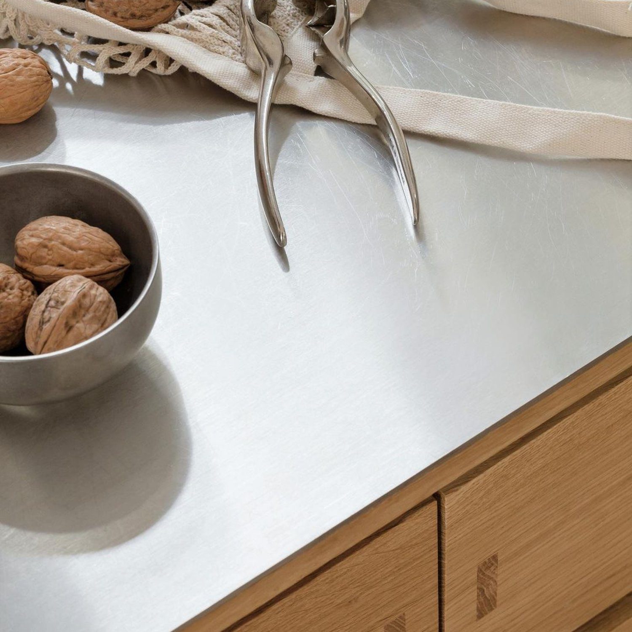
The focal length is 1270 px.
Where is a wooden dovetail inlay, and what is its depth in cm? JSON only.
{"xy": [486, 586], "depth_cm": 51.3}
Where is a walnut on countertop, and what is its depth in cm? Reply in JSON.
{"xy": [68, 252], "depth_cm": 44.3}
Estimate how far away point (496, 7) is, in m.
0.611
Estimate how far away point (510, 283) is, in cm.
48.3
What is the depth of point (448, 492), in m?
0.456
